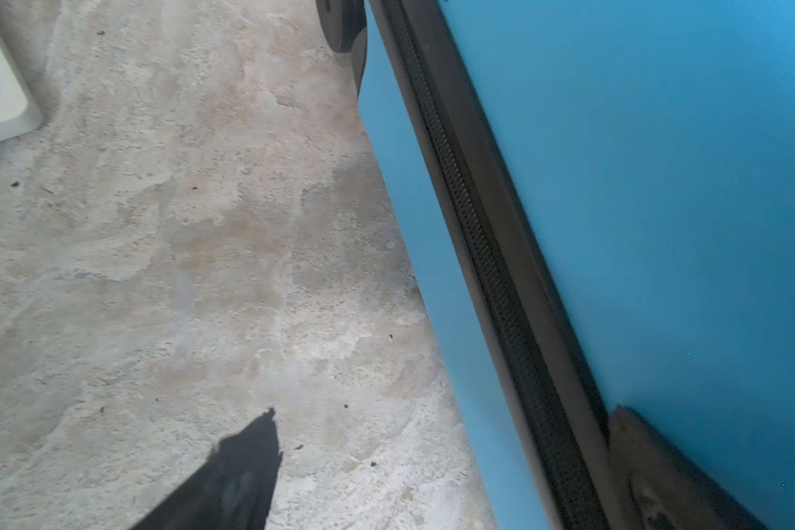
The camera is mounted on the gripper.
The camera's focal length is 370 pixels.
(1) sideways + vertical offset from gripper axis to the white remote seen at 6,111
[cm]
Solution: 20.8 left; 5.1 up
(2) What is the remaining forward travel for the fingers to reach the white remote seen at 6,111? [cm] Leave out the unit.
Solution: 12.4
